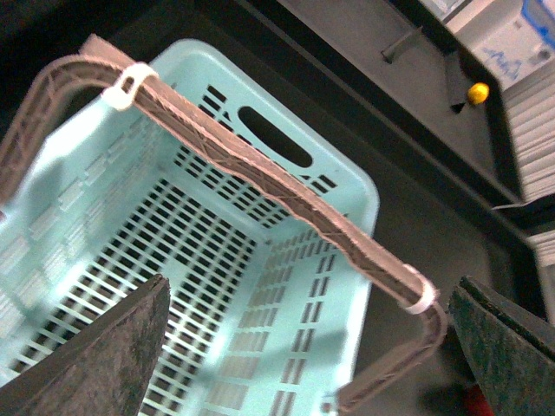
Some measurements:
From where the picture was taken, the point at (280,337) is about 36 centimeters away.
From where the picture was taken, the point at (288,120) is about 37 centimeters away.
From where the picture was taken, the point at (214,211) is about 51 centimeters away.
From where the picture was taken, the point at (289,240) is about 49 centimeters away.
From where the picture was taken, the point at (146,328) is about 9 centimeters away.
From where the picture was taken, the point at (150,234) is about 44 centimeters away.
